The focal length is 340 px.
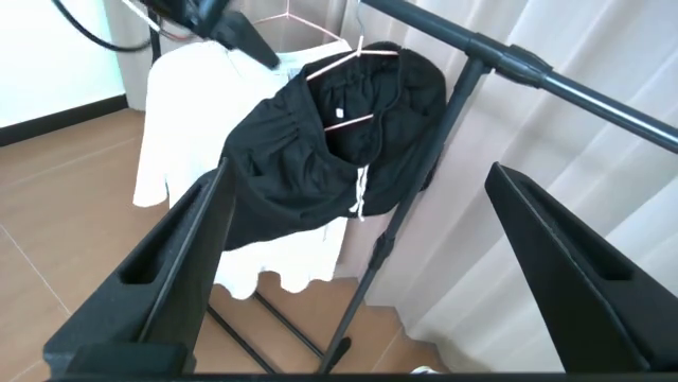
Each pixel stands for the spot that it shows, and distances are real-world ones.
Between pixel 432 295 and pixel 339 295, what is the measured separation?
1.399 ft

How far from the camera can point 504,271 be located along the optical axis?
101.6 cm

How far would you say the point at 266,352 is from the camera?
4.149ft

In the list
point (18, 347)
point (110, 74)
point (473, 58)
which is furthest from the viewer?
point (110, 74)

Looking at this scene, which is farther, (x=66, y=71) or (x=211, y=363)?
(x=66, y=71)

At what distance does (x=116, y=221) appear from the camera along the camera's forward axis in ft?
4.90

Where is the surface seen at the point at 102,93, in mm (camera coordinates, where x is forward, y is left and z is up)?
(1790, 1239, 509)

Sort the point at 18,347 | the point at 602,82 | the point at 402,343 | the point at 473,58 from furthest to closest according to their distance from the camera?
the point at 402,343
the point at 18,347
the point at 602,82
the point at 473,58

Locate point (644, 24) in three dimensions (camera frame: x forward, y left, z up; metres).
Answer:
(0.595, -0.536, 0.289)

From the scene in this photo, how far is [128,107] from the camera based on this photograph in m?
1.97

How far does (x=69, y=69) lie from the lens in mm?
1608

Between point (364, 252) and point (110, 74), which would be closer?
point (364, 252)

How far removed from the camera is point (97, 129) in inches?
71.31

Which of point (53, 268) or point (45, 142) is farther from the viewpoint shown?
point (45, 142)

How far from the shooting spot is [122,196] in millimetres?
1586

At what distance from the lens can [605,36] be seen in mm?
639

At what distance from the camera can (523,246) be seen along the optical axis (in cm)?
11.2

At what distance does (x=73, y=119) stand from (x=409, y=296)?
1859mm

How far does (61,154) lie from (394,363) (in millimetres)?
1804

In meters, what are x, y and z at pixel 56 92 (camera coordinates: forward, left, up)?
(1.620, 1.341, 0.466)

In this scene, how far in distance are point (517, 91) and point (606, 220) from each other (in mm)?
358

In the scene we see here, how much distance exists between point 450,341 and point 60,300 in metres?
1.45

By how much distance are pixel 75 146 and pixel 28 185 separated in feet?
0.95
